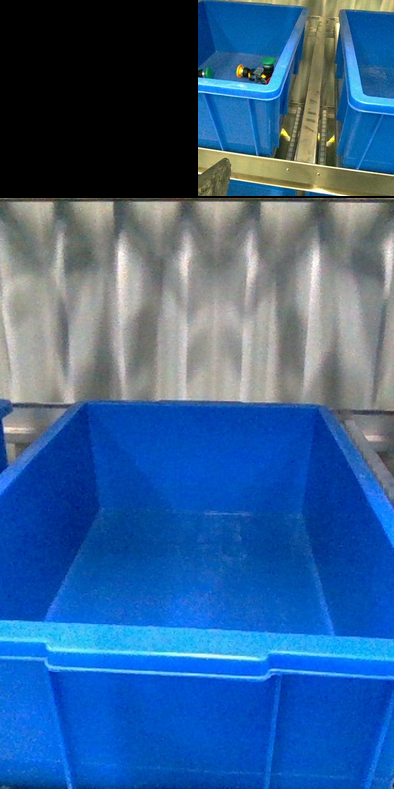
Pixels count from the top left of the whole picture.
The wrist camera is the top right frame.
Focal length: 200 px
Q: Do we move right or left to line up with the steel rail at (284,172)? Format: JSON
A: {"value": "left"}
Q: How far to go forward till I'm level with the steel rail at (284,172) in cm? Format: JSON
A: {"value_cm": 18.7}
